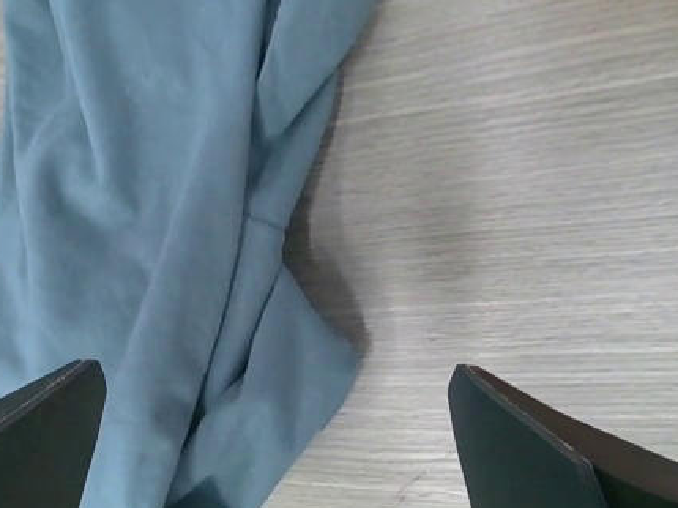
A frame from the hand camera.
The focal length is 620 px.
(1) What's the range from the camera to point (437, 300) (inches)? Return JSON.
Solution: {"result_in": 10.8}
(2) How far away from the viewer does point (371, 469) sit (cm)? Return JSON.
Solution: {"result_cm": 28.9}
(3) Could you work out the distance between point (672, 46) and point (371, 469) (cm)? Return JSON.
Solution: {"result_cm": 21.4}
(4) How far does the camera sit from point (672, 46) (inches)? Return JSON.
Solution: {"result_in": 9.7}
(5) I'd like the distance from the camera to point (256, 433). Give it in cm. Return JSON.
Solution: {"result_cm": 24.3}
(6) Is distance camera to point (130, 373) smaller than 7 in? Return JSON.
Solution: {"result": false}
